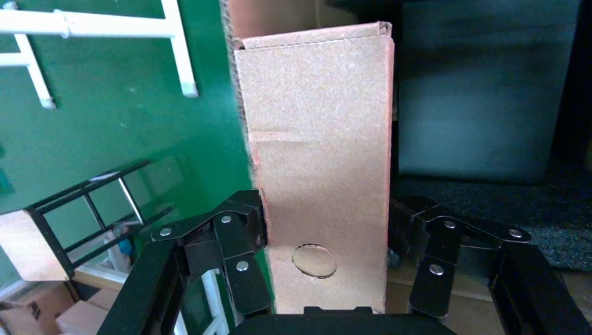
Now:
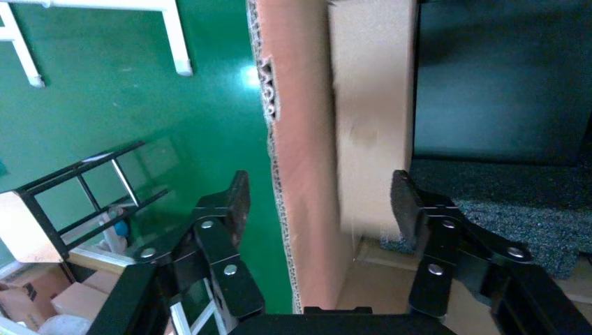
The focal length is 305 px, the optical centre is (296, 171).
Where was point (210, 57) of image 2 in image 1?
[214, 80]
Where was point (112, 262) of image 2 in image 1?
[115, 280]
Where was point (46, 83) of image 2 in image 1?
[57, 105]
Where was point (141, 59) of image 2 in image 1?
[148, 82]
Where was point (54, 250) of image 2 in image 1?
[60, 267]
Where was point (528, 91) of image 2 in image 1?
[497, 117]
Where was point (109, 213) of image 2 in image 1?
[114, 231]
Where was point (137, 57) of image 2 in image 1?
[144, 80]
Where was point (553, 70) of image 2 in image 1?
[517, 99]
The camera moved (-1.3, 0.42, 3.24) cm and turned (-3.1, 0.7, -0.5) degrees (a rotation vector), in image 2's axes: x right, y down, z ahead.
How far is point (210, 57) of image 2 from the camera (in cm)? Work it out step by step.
In image 1: (214, 80)
Lens distortion: small
With the camera's turn undone = (214, 80) rotated by (3.1, -0.7, 0.5) degrees = (209, 61)
Parallax in y = 61 - 57 = 4 px, too small to triangulate
Depth ≈ 133.2 cm
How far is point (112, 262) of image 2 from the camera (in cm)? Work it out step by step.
In image 1: (115, 280)
Lens distortion: small
With the camera's turn undone = (115, 280) rotated by (3.1, -0.7, 0.5) degrees = (112, 261)
Parallax in y = 261 - 262 = -1 px, too small to triangulate
Depth ≈ 129.8 cm
